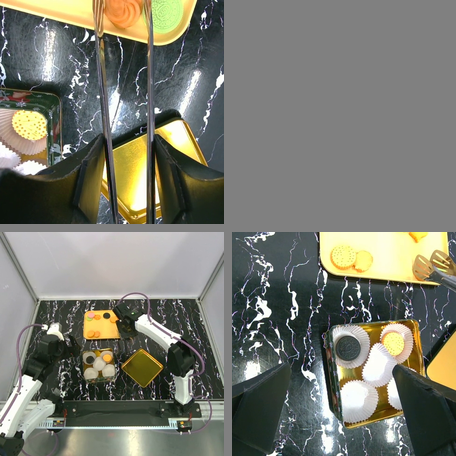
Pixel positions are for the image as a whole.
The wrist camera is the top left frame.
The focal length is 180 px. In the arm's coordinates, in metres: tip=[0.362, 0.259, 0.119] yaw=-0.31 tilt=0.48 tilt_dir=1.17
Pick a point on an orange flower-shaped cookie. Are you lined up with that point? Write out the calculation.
Orange flower-shaped cookie: at (123, 12)
Where the gripper would land: (125, 97)
Offset right in the image ≈ 0.000 m
Offset up in the image ≈ 0.102 m
Image right, in the arm's axes = (cos(yaw), sin(yaw)) = (cos(-0.31), sin(-0.31)) = (0.952, -0.305)
Image up, in the arm's axes = (-sin(yaw), cos(yaw)) = (0.305, 0.952)
Move = offset right × image right + offset up × image up = 0.000 × (0.952, -0.305) + 0.102 × (0.305, 0.952) = (0.031, 0.097) m
New position = tip + move = (0.362, 0.259) + (0.031, 0.097) = (0.393, 0.356) m
Distance to move = √(0.031² + 0.097²) = 0.102 m
Lined up (within 0.02 m)? 0.102 ≥ 0.02, so no
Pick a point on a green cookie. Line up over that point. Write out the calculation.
Green cookie: at (165, 12)
Where the gripper would land: (125, 97)
Offset right in the image ≈ 0.045 m
Offset up in the image ≈ 0.102 m
Image right, in the arm's axes = (cos(yaw), sin(yaw)) = (cos(-0.31), sin(-0.31)) = (0.952, -0.305)
Image up, in the arm's axes = (-sin(yaw), cos(yaw)) = (0.305, 0.952)
Move = offset right × image right + offset up × image up = 0.045 × (0.952, -0.305) + 0.102 × (0.305, 0.952) = (0.074, 0.083) m
New position = tip + move = (0.362, 0.259) + (0.074, 0.083) = (0.436, 0.342) m
Distance to move = √(0.074² + 0.083²) = 0.111 m
Lined up before moving (within 0.02 m)? 0.111 ≥ 0.02, so no
